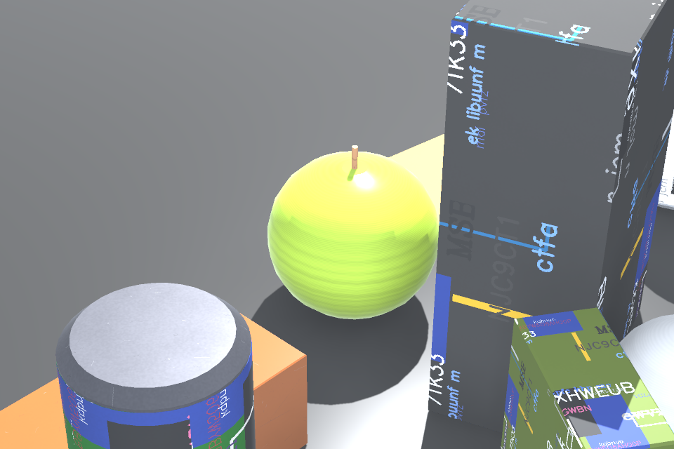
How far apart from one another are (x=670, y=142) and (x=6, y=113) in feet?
1.137

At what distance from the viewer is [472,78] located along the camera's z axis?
455 mm

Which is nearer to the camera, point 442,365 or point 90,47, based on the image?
point 442,365

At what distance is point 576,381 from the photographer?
0.426 m

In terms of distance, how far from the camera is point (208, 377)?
0.359 meters

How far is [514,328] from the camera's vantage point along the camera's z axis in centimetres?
45.4

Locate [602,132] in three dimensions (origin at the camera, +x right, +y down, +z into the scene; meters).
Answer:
(0.086, -0.030, 0.445)

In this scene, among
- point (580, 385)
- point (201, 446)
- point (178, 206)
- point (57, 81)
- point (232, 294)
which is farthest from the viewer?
point (57, 81)

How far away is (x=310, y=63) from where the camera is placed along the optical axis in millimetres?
784

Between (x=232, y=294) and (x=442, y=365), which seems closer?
(x=442, y=365)

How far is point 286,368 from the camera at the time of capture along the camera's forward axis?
0.497 meters

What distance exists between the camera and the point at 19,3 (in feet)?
2.773

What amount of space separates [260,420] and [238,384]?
13.5cm

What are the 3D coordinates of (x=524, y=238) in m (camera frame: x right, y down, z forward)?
(0.065, 0.005, 0.480)

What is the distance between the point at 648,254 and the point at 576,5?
0.523 feet

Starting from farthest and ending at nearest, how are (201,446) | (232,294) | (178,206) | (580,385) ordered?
(178,206), (232,294), (580,385), (201,446)

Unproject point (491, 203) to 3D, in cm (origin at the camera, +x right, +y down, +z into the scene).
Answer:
(5.4, -0.7, 47.8)

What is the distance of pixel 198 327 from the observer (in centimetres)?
37.4

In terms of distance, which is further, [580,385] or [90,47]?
[90,47]

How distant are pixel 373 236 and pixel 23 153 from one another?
0.770ft

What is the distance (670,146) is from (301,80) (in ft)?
0.725

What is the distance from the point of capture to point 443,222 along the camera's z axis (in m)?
0.491

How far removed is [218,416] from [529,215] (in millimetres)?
157
